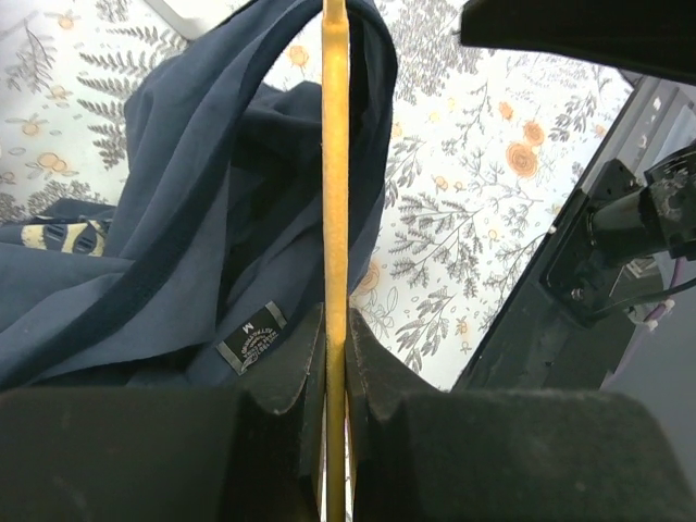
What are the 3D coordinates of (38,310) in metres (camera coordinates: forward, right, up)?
(0.192, -0.137, -0.021)

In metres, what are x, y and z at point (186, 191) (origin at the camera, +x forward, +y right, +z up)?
(0.191, -0.069, 0.033)

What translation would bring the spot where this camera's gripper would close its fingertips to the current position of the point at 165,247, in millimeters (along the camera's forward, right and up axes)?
(44, -78, 26)

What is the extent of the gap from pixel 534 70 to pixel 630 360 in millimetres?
324

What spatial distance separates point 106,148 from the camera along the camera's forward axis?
0.958ft

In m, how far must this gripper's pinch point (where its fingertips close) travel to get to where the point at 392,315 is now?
0.193

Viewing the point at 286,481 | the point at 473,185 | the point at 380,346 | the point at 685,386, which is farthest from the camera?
the point at 685,386

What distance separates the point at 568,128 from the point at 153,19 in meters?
0.423

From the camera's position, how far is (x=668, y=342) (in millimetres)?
440

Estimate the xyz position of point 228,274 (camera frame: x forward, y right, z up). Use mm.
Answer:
(248, -64, -6)

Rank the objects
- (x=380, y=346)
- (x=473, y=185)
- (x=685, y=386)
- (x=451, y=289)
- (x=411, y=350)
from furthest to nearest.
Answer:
(x=685, y=386) > (x=473, y=185) > (x=451, y=289) > (x=411, y=350) > (x=380, y=346)

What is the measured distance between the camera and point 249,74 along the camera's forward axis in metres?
0.180

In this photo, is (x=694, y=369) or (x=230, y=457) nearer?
(x=230, y=457)

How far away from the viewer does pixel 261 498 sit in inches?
2.04

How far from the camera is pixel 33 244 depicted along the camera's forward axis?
0.687ft

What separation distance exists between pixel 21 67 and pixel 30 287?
0.600 ft

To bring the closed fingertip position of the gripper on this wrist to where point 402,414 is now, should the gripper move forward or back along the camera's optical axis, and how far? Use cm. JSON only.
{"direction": "back", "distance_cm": 11.0}

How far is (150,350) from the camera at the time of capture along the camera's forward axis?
7.86 inches

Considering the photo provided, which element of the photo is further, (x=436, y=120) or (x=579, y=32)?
(x=436, y=120)

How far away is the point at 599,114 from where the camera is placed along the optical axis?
19.43 inches

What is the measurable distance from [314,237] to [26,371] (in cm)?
15.5

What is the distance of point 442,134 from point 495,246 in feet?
0.381

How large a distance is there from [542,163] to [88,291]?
0.424 metres

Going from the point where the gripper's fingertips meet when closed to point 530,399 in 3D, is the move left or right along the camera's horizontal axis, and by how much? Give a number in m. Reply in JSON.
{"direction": "right", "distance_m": 0.016}

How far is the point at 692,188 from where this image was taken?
322mm

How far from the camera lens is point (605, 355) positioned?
1.330 ft
